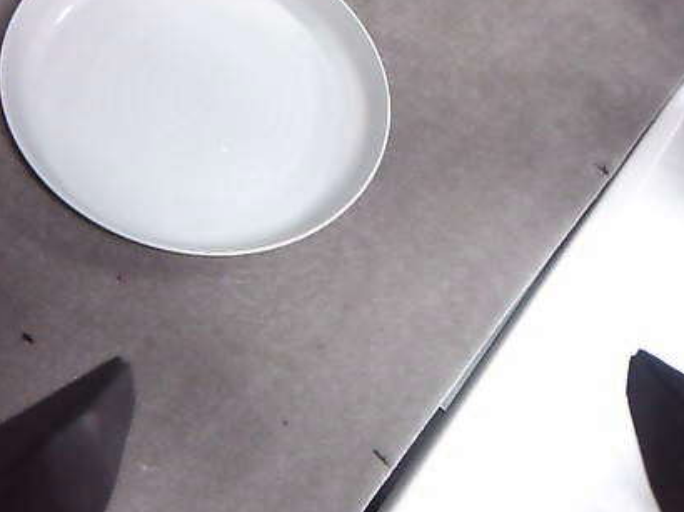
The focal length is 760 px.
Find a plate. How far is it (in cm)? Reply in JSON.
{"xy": [194, 90], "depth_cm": 38.7}
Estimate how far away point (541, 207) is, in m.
0.429
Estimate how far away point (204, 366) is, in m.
0.334
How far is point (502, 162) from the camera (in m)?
0.435
